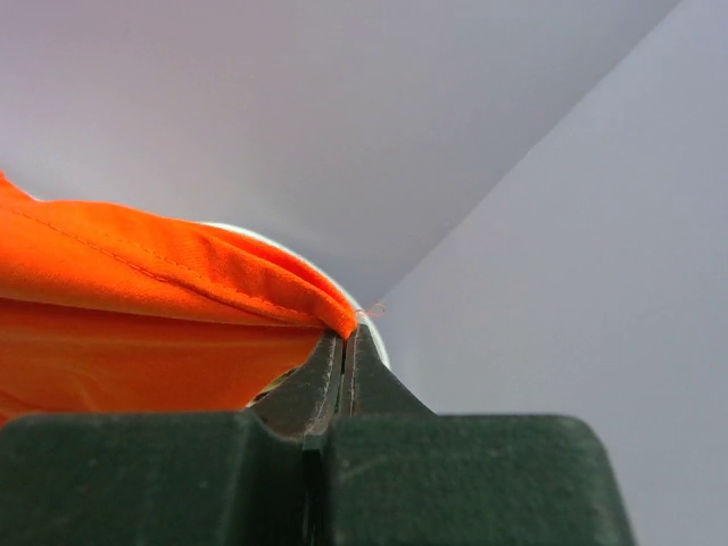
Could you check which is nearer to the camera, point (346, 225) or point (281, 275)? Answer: point (281, 275)
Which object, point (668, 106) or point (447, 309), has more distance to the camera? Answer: point (447, 309)
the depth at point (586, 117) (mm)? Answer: 587
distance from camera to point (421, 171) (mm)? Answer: 682
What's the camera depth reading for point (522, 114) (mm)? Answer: 618
